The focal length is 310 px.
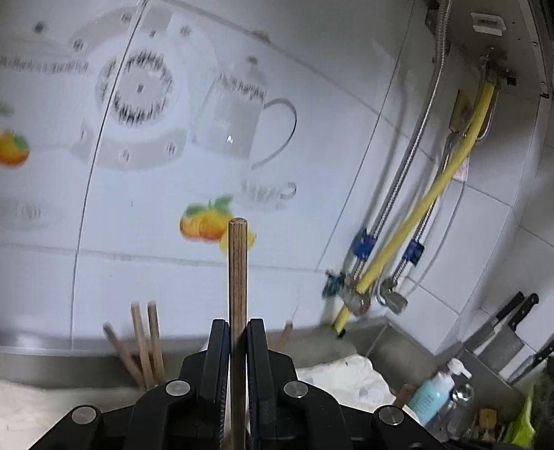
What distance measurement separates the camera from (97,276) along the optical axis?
0.905ft

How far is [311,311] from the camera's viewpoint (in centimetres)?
51.5

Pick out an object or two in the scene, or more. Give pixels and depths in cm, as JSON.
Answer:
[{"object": "tiled wall", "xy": [239, 47], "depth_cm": 26.4}]

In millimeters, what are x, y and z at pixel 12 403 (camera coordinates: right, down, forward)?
(-298, 202, 212)

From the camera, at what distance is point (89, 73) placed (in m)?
0.199

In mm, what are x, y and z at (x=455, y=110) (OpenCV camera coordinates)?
(370, -236, 530)

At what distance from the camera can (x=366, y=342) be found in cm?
65.4

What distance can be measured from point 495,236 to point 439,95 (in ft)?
0.986

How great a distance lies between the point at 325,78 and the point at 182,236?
0.244 m

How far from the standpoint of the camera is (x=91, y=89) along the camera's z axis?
0.206 meters

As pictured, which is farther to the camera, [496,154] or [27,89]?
[496,154]

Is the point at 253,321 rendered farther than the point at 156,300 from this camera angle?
No

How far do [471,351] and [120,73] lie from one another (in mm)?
965

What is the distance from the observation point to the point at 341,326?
559mm

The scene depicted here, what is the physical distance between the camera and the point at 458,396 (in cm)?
64.6

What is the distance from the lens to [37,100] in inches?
7.10

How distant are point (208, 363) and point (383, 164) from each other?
17.18 inches

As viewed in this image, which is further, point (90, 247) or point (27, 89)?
point (90, 247)
